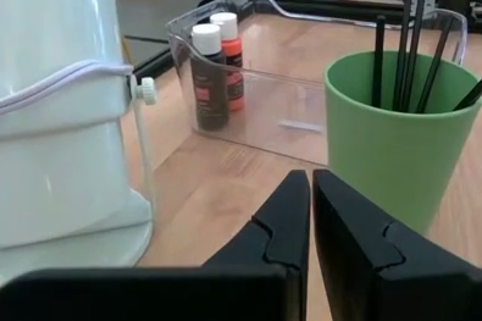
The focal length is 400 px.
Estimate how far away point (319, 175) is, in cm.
10.0
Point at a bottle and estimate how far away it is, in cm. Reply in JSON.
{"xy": [210, 87], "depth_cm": 35.8}
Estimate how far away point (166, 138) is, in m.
0.391
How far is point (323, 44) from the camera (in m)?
0.611
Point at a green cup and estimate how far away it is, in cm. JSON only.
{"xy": [394, 150], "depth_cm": 19.3}
